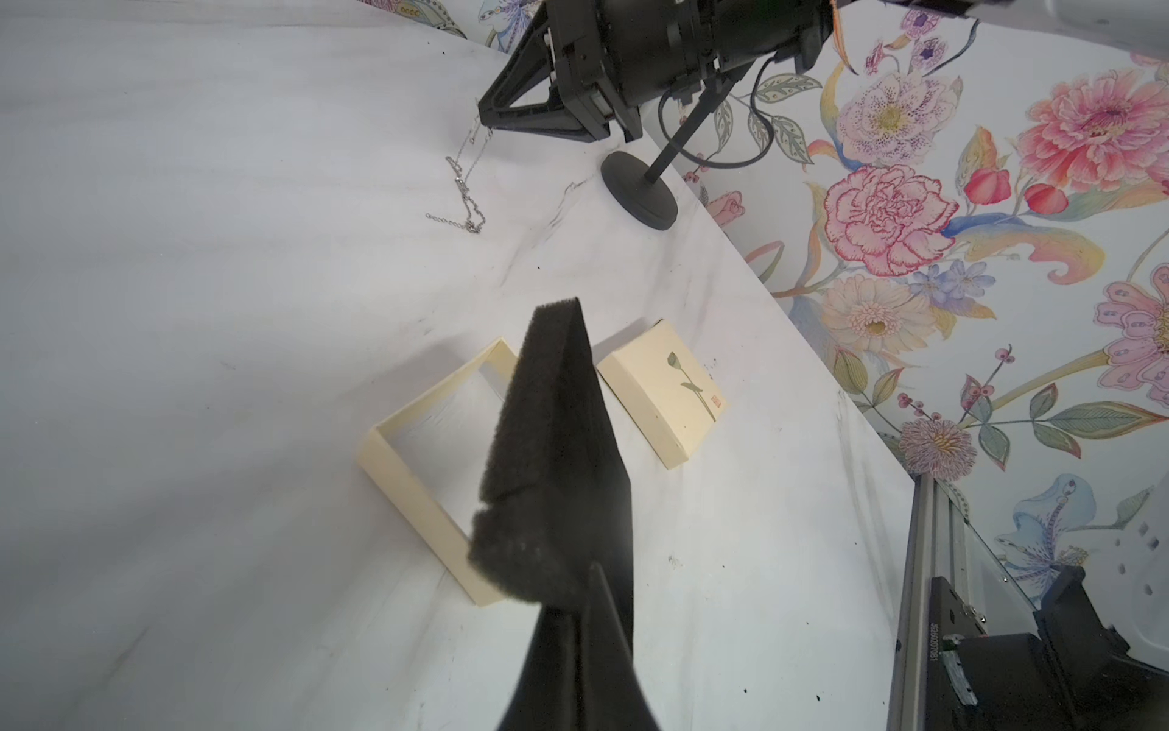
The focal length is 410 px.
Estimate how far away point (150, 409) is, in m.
0.154
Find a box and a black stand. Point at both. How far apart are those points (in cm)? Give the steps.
Box: at (659, 382), depth ~ 30.4 cm
Black stand: at (631, 178), depth ~ 48.9 cm
Gap across the image ~ 21.6 cm
Depth gap = 48.9 - 30.4 = 18.5 cm
Straight-line distance = sqrt(gap across the image**2 + depth gap**2) = sqrt(21.6**2 + 18.5**2) = 28.4 cm
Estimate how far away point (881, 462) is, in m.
0.507
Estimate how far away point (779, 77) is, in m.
0.603
